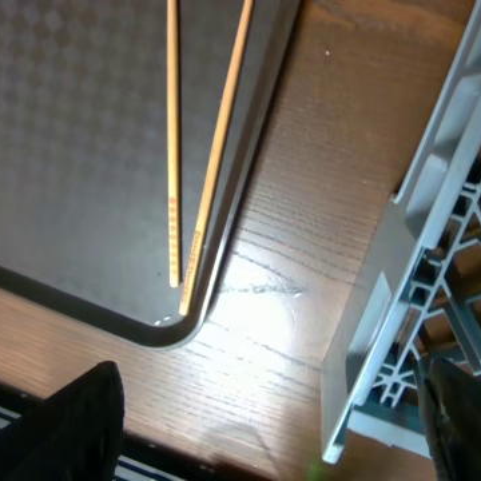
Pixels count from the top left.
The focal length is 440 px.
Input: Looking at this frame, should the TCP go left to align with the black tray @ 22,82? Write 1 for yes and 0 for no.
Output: 1
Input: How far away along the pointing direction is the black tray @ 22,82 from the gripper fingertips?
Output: 0.271 meters
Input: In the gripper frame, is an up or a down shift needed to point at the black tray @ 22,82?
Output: up
